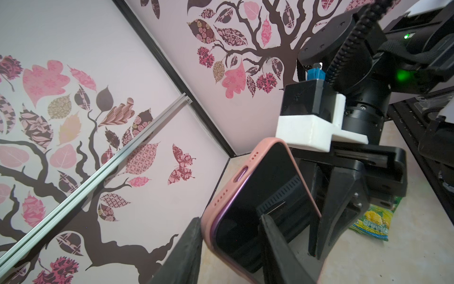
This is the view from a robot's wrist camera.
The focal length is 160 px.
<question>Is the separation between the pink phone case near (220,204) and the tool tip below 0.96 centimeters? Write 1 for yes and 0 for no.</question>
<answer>0</answer>
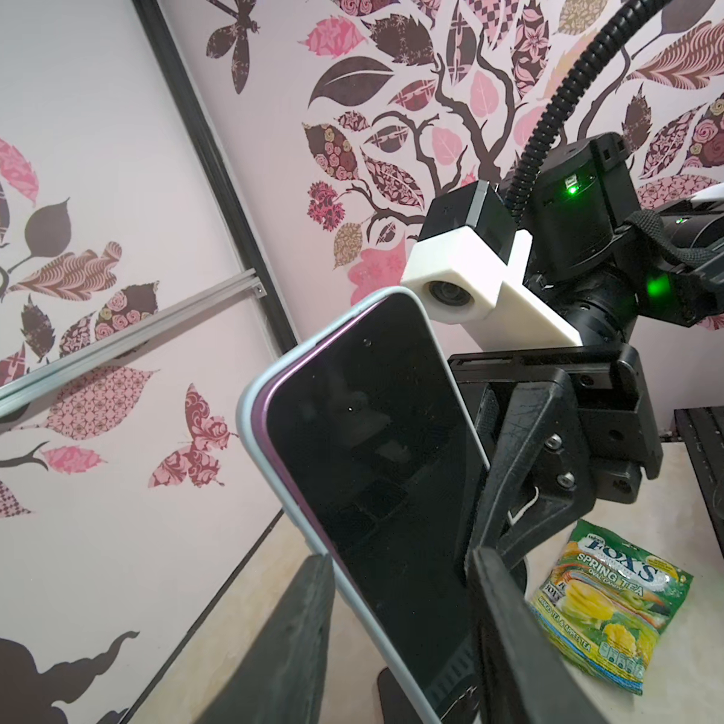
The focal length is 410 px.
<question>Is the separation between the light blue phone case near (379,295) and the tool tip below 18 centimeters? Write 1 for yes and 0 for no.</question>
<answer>1</answer>
